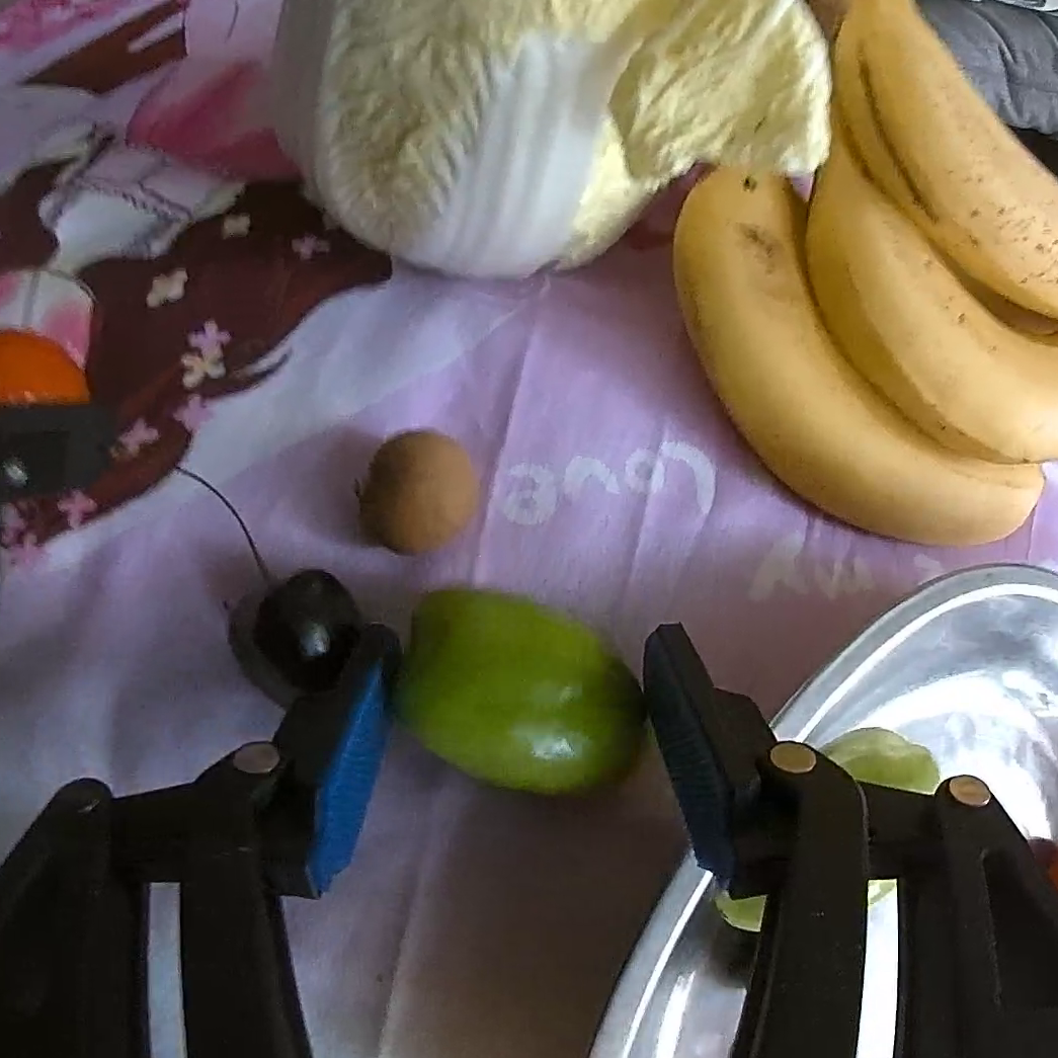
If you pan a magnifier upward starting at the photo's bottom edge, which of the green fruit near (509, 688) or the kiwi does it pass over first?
the green fruit
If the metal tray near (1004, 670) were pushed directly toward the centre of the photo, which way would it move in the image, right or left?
left
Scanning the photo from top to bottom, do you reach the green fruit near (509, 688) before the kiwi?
no
